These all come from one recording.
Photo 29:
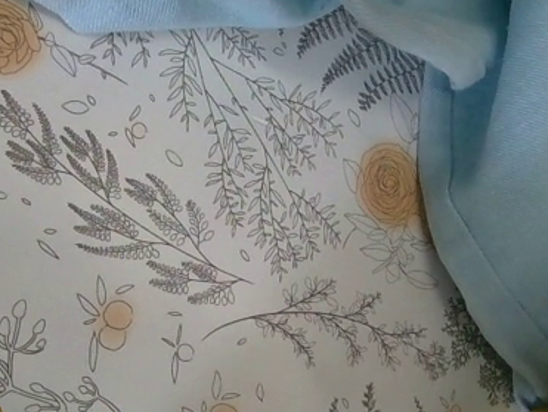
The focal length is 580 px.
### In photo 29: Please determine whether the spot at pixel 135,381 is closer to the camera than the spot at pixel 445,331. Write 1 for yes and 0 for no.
1

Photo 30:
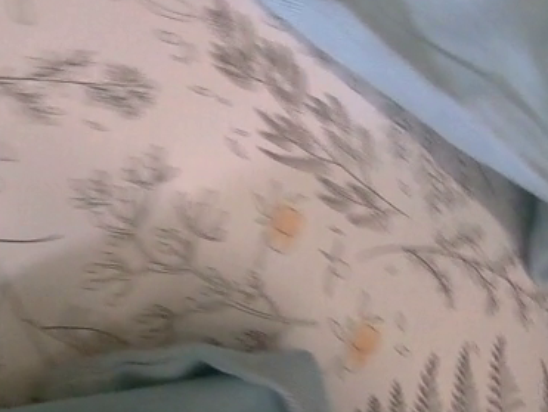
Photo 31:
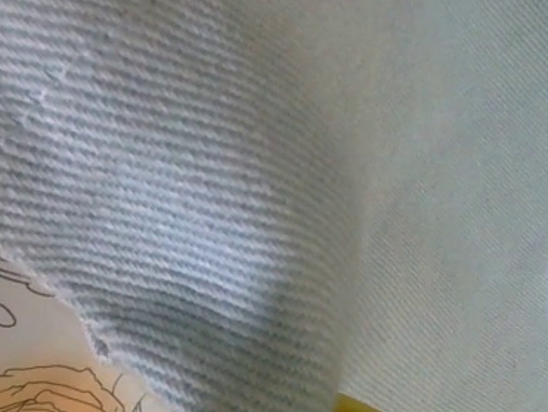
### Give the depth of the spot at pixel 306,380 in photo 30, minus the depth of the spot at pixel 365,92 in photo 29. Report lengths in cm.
-7.9

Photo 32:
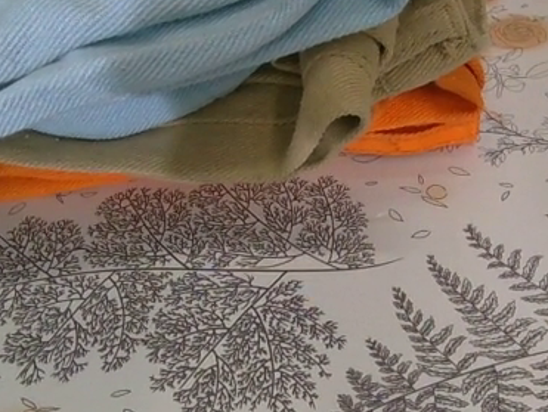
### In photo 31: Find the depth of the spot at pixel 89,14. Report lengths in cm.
7.6

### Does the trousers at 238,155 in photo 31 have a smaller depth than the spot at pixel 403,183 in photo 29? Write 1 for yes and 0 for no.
1

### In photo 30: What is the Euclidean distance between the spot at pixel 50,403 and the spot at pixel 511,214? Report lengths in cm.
20.4

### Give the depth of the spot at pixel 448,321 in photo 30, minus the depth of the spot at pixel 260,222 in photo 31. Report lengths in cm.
16.9

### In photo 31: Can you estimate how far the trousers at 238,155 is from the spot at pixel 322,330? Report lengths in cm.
2.6

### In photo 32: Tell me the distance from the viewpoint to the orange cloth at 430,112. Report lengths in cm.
20.8

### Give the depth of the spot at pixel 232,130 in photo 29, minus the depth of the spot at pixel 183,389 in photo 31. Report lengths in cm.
16.2

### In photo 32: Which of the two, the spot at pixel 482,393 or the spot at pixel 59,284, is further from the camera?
spot at pixel 59,284

